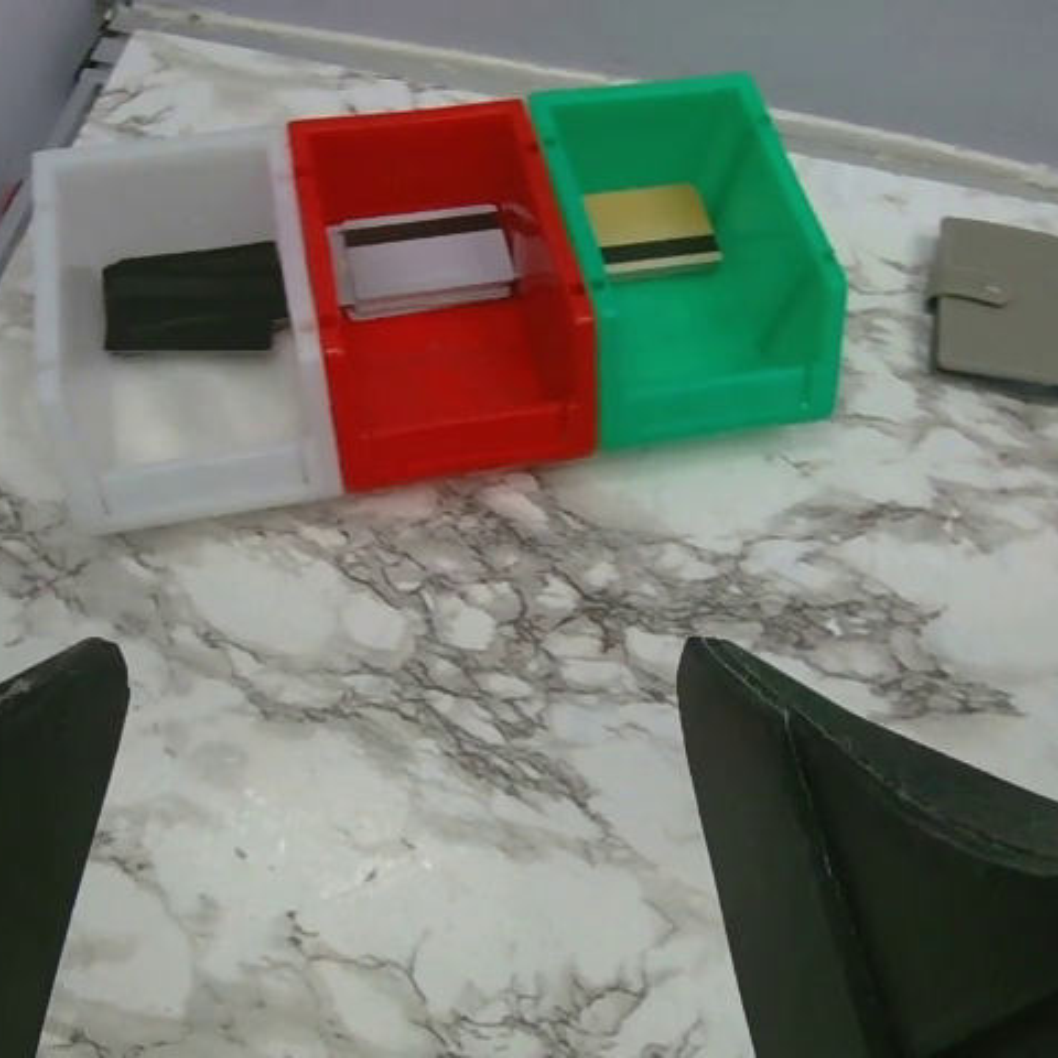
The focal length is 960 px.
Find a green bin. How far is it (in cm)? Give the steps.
Location: (719, 340)
Edges: (663, 82), (736, 427)
Apparent size = sqrt((736 - 663)**2 + (427 - 82)**2) = 353 px
Real size ~ 18.4 cm
Distance from the camera = focal length * real size / apparent size = 960 * 18.4 / 353 = 50.0 cm
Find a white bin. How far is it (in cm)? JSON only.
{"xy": [186, 430], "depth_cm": 48.2}
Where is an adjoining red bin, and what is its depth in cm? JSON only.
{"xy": [459, 384], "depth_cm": 49.6}
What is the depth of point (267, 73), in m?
0.592
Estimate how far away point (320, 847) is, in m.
0.402
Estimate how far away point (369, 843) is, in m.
0.403
